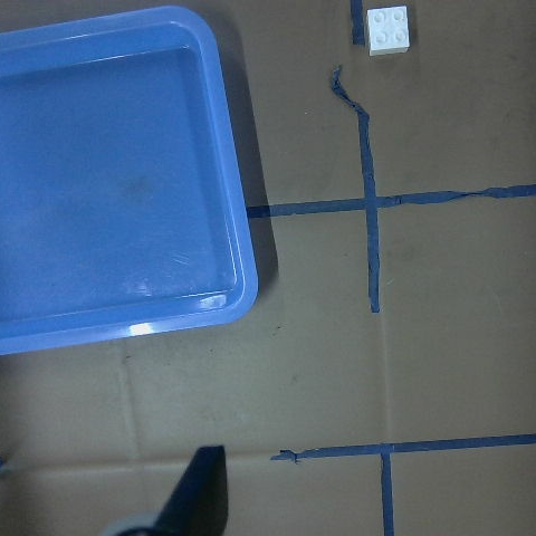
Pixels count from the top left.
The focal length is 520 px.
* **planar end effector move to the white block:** 25 millimetres to the right, then 215 millimetres up.
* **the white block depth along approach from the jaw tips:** 286 millimetres.
